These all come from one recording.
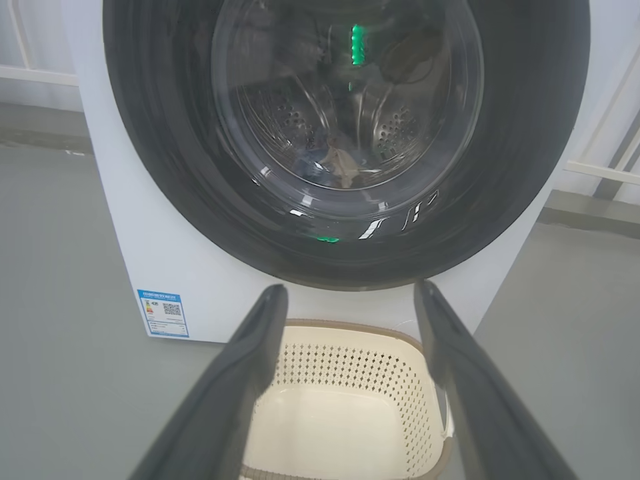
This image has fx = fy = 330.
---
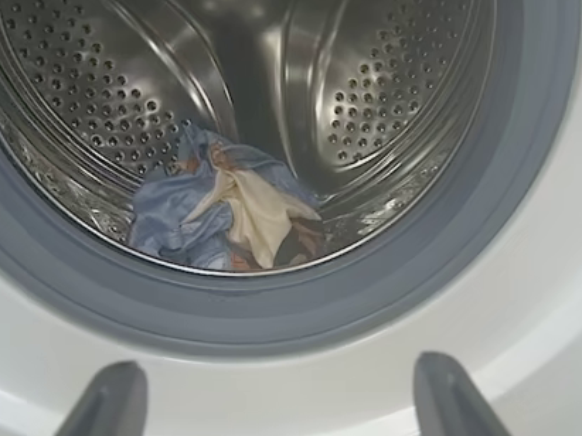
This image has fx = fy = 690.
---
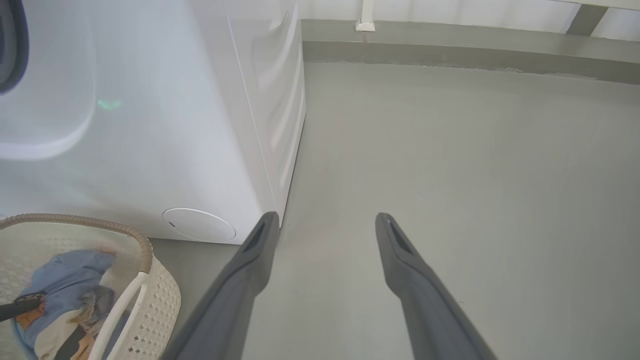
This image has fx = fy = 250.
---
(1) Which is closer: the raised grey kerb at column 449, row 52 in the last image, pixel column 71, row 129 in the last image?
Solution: pixel column 71, row 129 in the last image
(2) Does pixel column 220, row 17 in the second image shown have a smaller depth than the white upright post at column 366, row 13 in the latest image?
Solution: yes
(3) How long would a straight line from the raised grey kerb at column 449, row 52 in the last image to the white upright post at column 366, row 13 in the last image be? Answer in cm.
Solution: 34.1 cm
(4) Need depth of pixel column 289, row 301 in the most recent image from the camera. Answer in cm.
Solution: 39.5 cm
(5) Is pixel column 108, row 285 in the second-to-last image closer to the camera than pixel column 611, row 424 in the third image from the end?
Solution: yes
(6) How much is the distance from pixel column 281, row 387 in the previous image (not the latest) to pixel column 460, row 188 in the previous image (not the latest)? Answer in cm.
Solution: 16.3 cm
